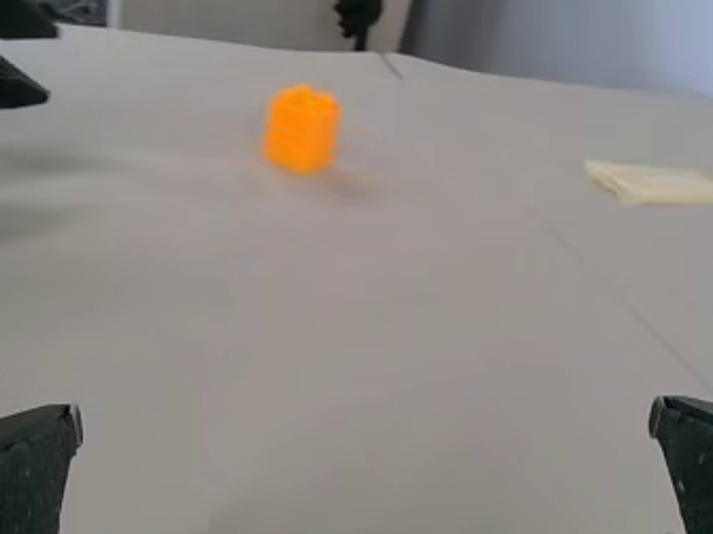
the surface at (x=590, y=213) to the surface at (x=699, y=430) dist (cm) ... 46.8
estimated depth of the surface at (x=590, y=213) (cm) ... 54.4
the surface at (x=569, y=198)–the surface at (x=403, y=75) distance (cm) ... 23.6
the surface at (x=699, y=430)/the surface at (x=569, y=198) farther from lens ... surface at (x=569, y=198)
